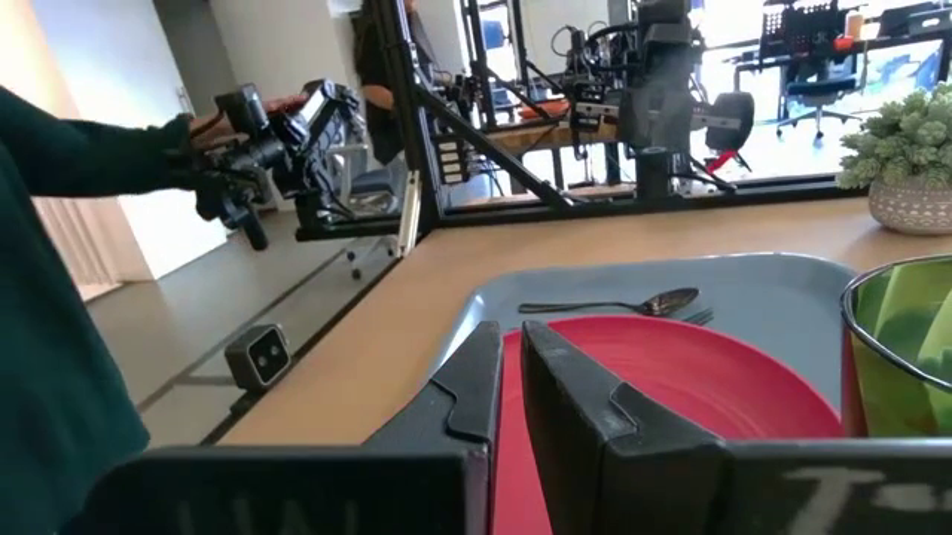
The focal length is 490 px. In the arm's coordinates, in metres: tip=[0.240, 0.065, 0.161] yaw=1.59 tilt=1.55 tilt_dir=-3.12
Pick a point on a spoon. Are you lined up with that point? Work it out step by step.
Spoon: pixel (673, 299)
Spot straight below the gripper: below the picture
Offset right in the picture ≈ 0.151 m
Offset up in the picture ≈ 0.325 m
Picture right, in the arm's axes = (cos(yaw), sin(yaw)) = (cos(1.59), sin(1.59)) = (-0.019, 1.000)
Picture up, in the arm's axes = (-sin(yaw), cos(yaw)) = (-1.000, -0.019)
Move = offset right × picture right + offset up × picture up = 0.151 × (-0.019, 1.000) + 0.325 × (-1.000, -0.019) = (-0.328, 0.145) m
Goal = tip + move = (0.240, 0.065) + (-0.328, 0.145) = (-0.088, 0.210) m
Length of the move = √((-0.328)² + 0.145²) = 0.359 m
Lined up (within 0.02 m)? 0.359 ≥ 0.02, so no
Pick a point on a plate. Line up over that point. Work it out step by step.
Plate: pixel (705, 373)
Spot straight below the gripper: below the picture
Offset right in the picture ≈ 0.124 m
Offset up in the picture ≈ 0.192 m
Picture right, in the arm's axes = (cos(yaw), sin(yaw)) = (cos(1.59), sin(1.59)) = (-0.019, 1.000)
Picture up, in the arm's axes = (-sin(yaw), cos(yaw)) = (-1.000, -0.019)
Move = offset right × picture right + offset up × picture up = 0.124 × (-0.019, 1.000) + 0.192 × (-1.000, -0.019) = (-0.194, 0.120) m
Goal = tip + move = (0.240, 0.065) + (-0.194, 0.120) = (0.046, 0.185) m
Length of the move = √((-0.194)² + 0.120²) = 0.228 m
Already lined up (within 0.02 m)? 0.228 ≥ 0.02, so no
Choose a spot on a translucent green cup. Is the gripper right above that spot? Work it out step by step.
Translucent green cup: pixel (897, 299)
Spot straight below the gripper: below the picture
Offset right in the picture ≈ 0.113 m
Offset up in the picture ≈ 0.036 m
Picture right, in the arm's axes = (cos(yaw), sin(yaw)) = (cos(1.59), sin(1.59)) = (-0.019, 1.000)
Picture up, in the arm's axes = (-sin(yaw), cos(yaw)) = (-1.000, -0.019)
Move = offset right × picture right + offset up × picture up = 0.113 × (-0.019, 1.000) + 0.036 × (-1.000, -0.019) = (-0.038, 0.112) m
Goal = tip + move = (0.240, 0.065) + (-0.038, 0.112) = (0.202, 0.177) m
Length of the move = √((-0.038)² + 0.112²) = 0.118 m
Lined up (within 0.02 m)? 0.118 ≥ 0.02, so no
